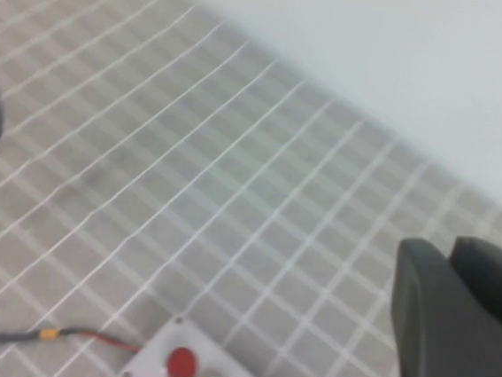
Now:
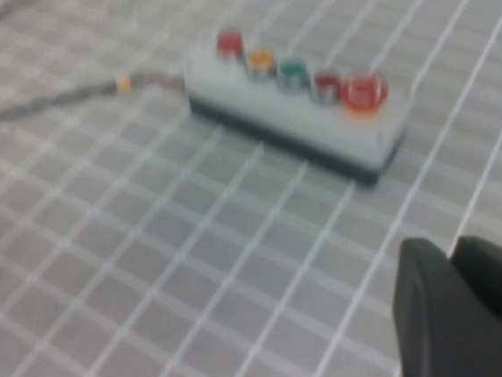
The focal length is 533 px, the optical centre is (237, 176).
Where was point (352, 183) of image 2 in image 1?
out of view
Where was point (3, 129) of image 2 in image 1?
out of view
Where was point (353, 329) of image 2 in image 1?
out of view
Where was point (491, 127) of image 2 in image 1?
out of view
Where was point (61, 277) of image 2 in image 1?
out of view
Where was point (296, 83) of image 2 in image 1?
out of view
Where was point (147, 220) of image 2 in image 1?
out of view
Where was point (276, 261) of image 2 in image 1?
out of view
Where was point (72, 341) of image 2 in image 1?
out of view
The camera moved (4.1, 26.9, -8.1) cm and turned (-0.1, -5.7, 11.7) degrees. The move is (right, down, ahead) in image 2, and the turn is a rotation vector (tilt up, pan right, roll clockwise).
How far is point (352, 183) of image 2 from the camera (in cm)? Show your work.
In image 1: out of view, so can't triangulate
Depth ≈ 49.2 cm
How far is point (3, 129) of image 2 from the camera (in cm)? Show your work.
In image 1: out of view, so can't triangulate
Depth ≈ 56.3 cm
